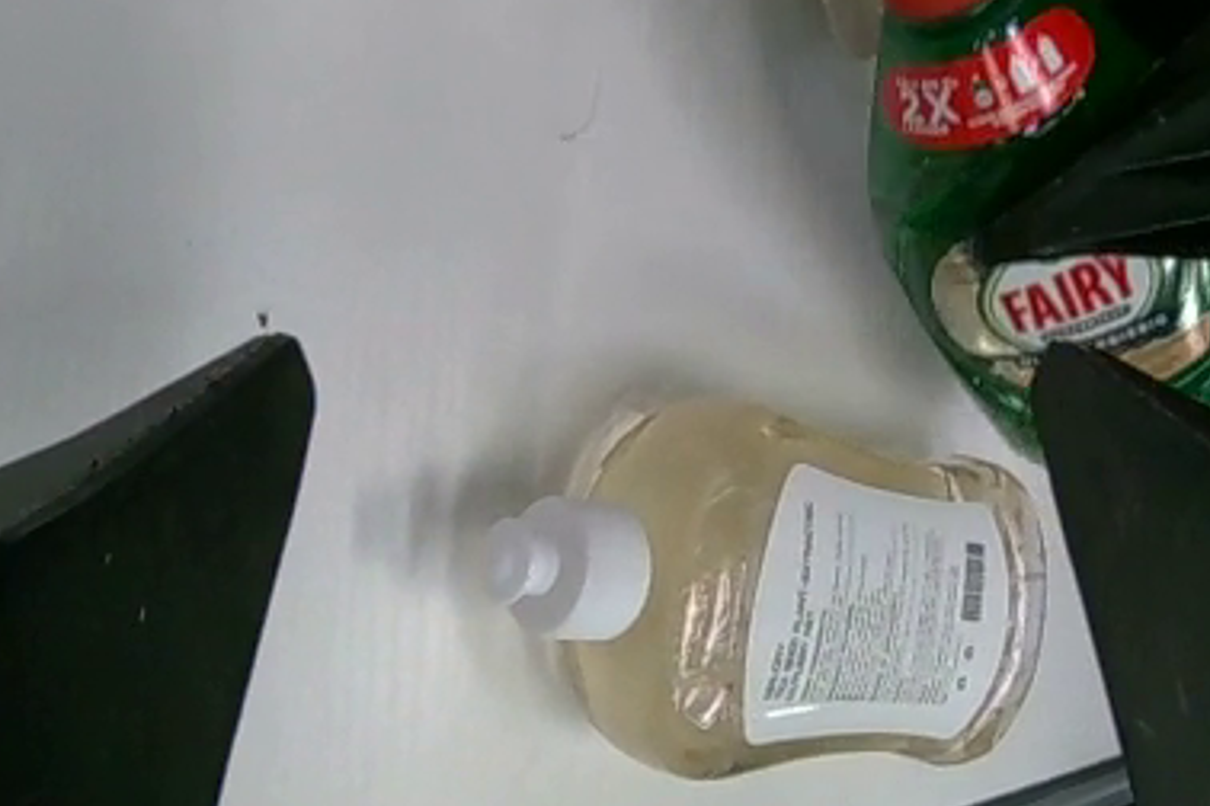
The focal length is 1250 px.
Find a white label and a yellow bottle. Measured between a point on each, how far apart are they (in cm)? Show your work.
White label: at (878, 615), depth ≈ 31.9 cm
Yellow bottle: at (766, 593), depth ≈ 29.0 cm
Difference across the image ≈ 3.4 cm
Depth difference = 31.9 - 29.0 = 2.9 cm
Total distance = √(difference across the image² + depth difference²) = √(3.4² + 2.9²) = 4.5 cm
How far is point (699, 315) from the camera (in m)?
0.343
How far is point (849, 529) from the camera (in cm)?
31.6
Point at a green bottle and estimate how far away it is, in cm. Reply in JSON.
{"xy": [1000, 65], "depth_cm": 28.0}
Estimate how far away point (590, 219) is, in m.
0.317
